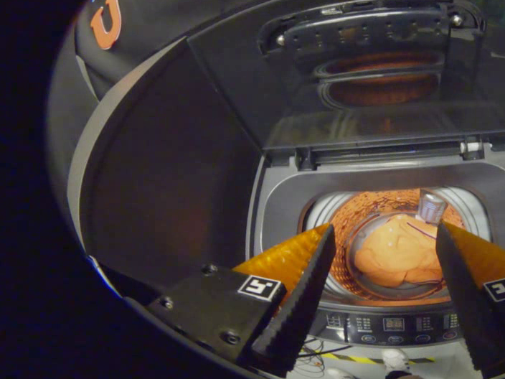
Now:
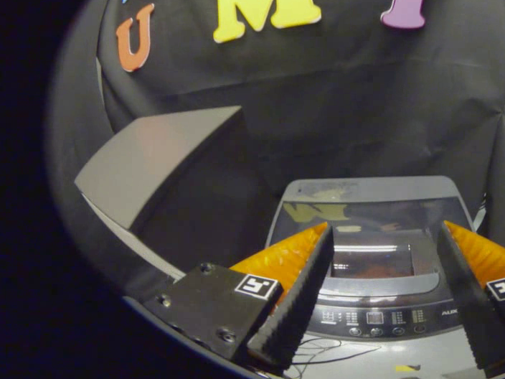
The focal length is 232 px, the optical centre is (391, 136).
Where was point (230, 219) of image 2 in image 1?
[205, 195]
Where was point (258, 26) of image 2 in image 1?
out of view
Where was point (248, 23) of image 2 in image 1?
out of view
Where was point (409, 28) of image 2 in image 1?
out of view
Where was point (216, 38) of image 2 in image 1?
out of view
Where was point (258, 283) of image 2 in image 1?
on the gripper
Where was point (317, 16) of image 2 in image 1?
out of view
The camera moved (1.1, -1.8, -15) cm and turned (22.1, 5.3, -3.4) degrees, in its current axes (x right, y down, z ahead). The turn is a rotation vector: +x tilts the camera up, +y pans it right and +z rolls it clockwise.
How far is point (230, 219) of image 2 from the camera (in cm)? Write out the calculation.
Same point in image 1: (205, 195)
Lens distortion: too large to triangulate
Estimated depth: about 29.6 cm
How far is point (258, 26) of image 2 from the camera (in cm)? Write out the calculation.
Same point in image 1: out of view, so can't triangulate
Estimated depth: about 52.3 cm
